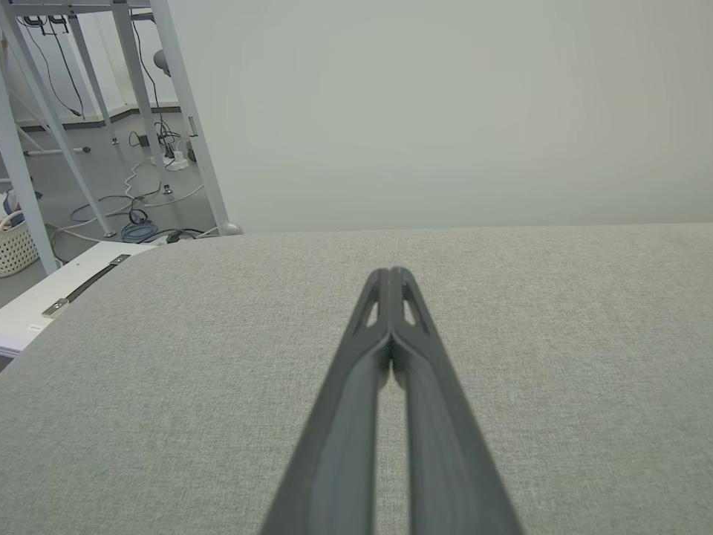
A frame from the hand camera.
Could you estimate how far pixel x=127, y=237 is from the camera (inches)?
Approximately 49.6 in.

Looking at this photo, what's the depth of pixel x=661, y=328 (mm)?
Approximately 283 mm.

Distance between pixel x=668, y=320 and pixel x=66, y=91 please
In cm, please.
Approximately 309.6 cm.

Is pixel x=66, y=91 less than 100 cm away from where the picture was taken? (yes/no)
No.

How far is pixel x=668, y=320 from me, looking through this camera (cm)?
Approximately 28.9 cm.

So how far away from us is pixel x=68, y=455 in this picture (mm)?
Approximately 248 mm.

